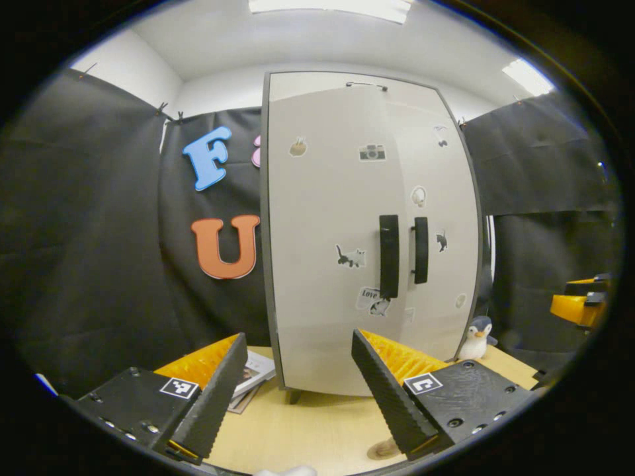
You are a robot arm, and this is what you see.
Query: Give the range difference of pixel x=128, y=304 relative to pixel x=434, y=231. Round it.
Result: It's 5 in deeper.
Query: From this vantage point, how far off is pixel x=231, y=155? Round it.
Result: The depth is 34 in.
Query: What's the additional depth of pixel x=403, y=121 compared with pixel x=380, y=384? Round it.
Result: My estimate is 12 in.
Query: How far away does pixel x=319, y=192 sit from the point where this was shot? Round it.
Result: The depth is 14 in.
Query: For this image, determine the depth of pixel x=425, y=162. Round it.
Result: I'd estimate 15 in.
